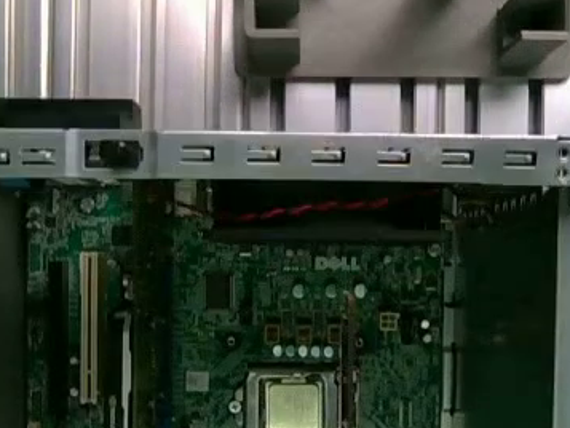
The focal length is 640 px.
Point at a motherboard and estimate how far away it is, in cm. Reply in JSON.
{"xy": [186, 344], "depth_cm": 37.1}
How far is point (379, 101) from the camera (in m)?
0.384
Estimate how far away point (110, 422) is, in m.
0.300
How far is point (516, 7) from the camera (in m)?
0.357
